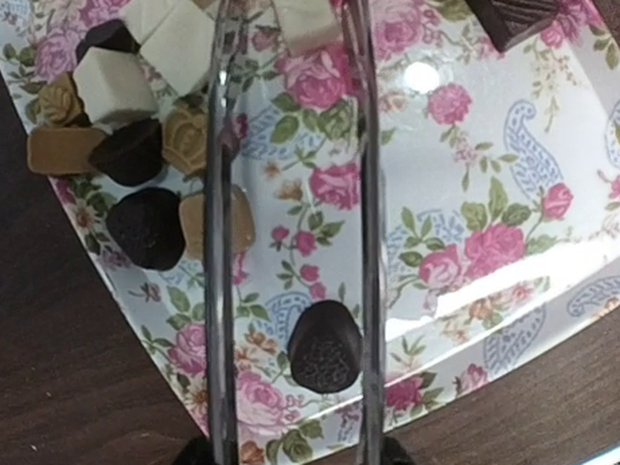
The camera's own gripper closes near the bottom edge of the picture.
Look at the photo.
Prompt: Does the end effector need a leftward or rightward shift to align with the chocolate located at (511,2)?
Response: Right.

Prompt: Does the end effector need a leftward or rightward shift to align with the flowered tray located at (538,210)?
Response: Right.

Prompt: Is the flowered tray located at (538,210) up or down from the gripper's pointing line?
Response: Up.

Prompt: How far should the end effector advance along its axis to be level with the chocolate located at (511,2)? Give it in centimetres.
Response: Approximately 8.4 cm.

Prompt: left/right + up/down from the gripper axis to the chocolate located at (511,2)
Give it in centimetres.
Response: Right: 7.3 cm, up: 10.2 cm.

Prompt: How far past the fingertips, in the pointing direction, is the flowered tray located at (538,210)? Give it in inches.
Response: Approximately 3.0 in.

